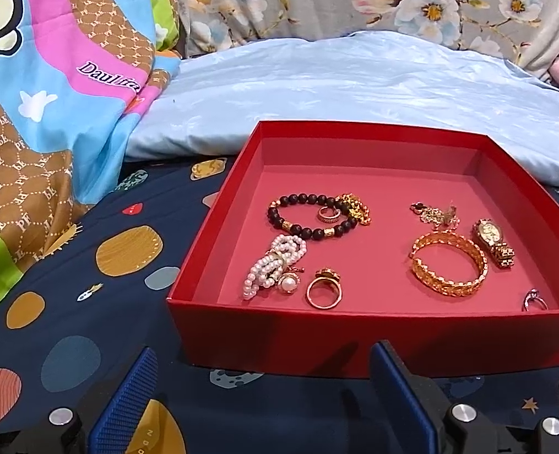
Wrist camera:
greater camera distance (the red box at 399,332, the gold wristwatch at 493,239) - the gold wristwatch
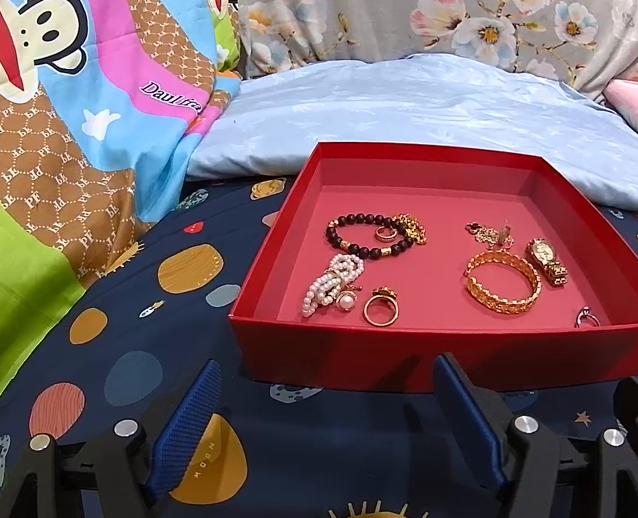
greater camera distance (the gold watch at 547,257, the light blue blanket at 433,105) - the light blue blanket
